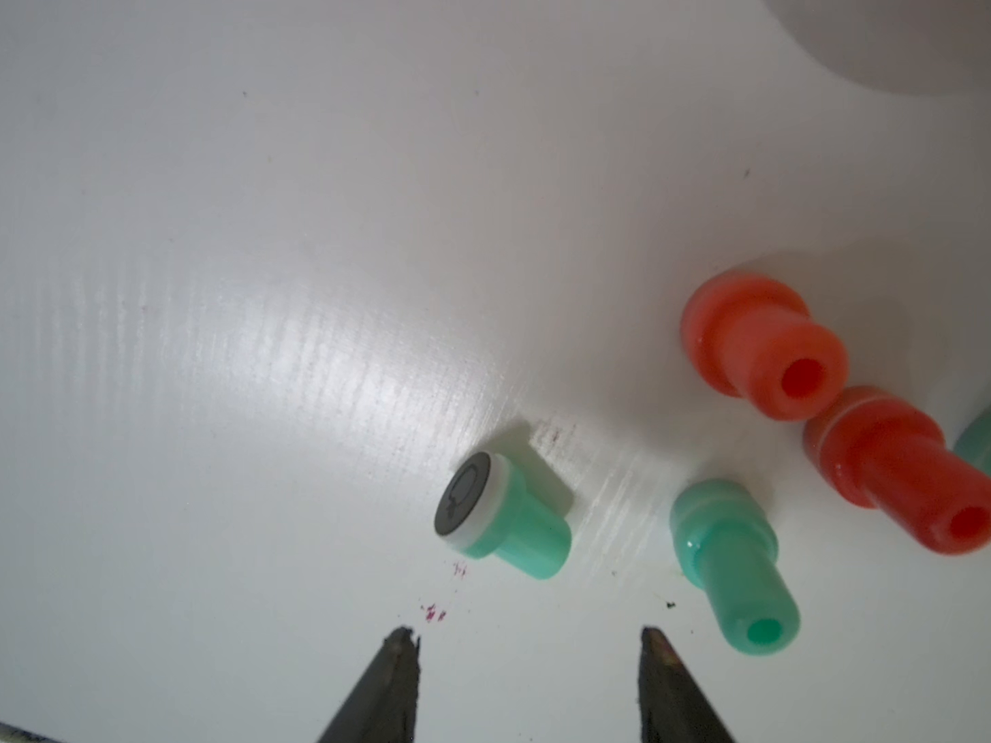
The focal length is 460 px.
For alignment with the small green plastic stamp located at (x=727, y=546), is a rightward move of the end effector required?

Yes

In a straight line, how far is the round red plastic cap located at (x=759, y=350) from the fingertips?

3.0 in

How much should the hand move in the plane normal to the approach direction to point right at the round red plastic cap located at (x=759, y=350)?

Right 1.8 in; up 2.2 in

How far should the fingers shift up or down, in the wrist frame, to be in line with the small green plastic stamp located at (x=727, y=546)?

Up 0.2 in

